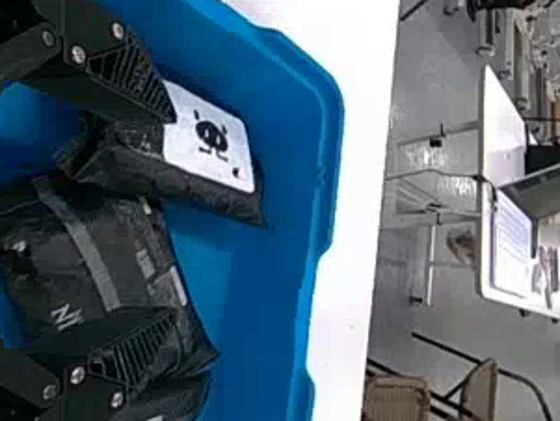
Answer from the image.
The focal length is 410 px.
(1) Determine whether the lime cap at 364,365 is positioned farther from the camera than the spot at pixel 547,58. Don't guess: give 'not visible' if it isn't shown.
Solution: not visible
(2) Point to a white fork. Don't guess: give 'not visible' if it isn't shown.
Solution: not visible
